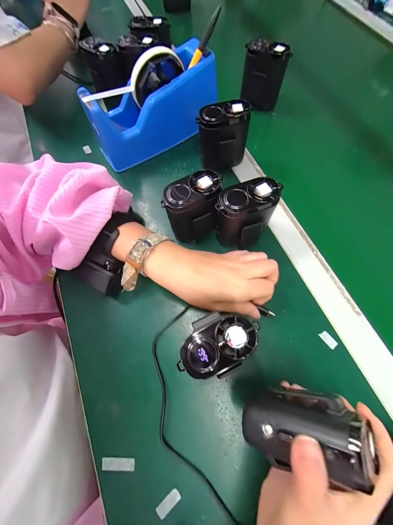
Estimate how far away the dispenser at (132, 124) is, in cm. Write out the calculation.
Opposite edges: (86, 117), (215, 62)
Physical size ≈ 21.1 cm
Apparent size = √((215 - 86)² + (117 - 62)²) = 140 px
Focal length ≈ 210 px
Distance from the camera = focal length × physical size / apparent size = 210 × 21.1 / 140 = 31.6 cm
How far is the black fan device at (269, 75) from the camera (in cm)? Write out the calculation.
Opposite edges: (273, 42), (261, 111)
Physical size ≈ 11.9 cm
Apparent size = √((273 - 261)² + (111 - 42)²) = 70 px
Distance from the camera = focal length × physical size / apparent size = 210 × 11.9 / 70 = 35.7 cm
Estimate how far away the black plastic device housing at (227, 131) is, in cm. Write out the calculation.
Opposite edges: (222, 101), (222, 171)
Physical size ≈ 9.9 cm
Apparent size = 171 - 101 = 70 px
Distance from the camera = focal length × physical size / apparent size = 210 × 9.9 / 70 = 29.7 cm
